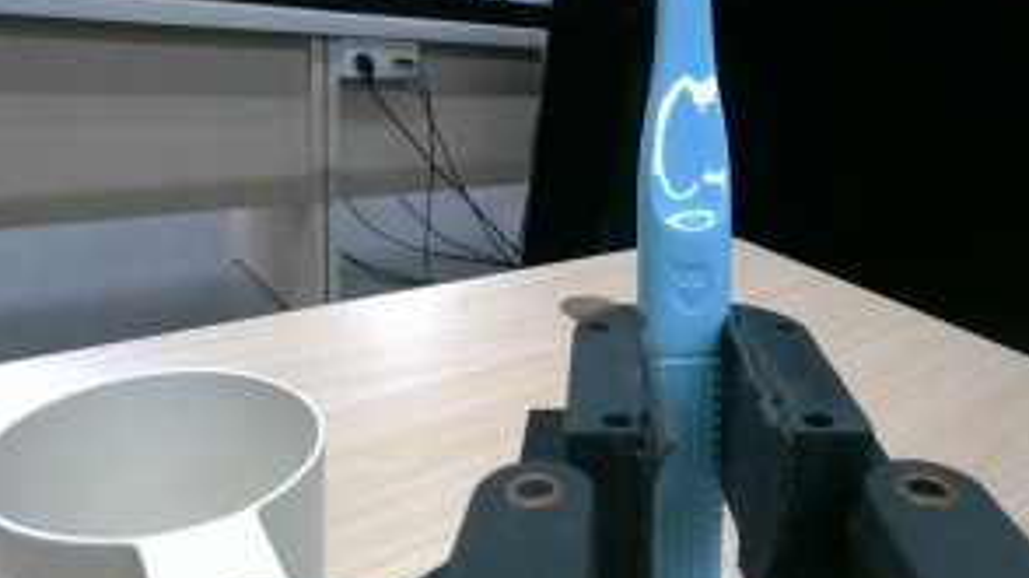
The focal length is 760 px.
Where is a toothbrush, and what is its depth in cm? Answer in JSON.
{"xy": [687, 331], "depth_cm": 9.5}
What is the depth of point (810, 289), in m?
0.625
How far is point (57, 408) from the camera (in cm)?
19.2
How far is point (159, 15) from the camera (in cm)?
102.0
